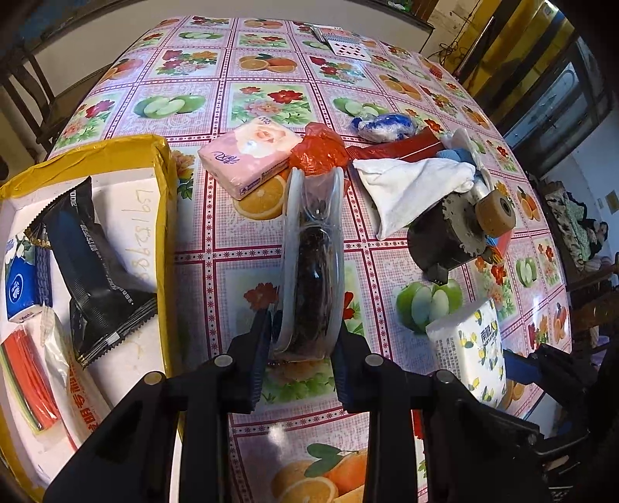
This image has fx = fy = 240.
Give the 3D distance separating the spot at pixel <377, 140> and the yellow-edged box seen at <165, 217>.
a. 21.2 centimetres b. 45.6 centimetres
a
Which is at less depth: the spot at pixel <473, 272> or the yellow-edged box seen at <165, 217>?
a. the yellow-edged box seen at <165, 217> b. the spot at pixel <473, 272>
a
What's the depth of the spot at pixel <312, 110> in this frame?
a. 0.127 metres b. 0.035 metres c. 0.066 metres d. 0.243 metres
d
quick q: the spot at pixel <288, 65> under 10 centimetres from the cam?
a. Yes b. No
b
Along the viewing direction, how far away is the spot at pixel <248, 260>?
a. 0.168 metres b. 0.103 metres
a
